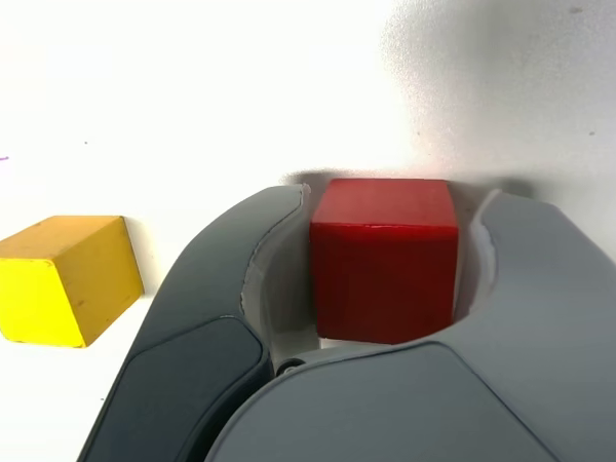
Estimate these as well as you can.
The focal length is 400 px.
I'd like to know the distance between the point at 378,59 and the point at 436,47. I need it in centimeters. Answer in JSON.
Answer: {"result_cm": 1.8}
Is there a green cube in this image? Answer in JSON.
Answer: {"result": false}
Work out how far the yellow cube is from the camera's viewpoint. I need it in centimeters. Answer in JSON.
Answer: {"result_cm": 14.3}
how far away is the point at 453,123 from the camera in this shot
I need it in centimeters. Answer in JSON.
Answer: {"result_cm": 13.1}
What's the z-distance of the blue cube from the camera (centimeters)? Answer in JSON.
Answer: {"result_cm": null}
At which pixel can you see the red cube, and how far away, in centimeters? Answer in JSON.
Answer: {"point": [384, 258], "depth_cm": 11.2}
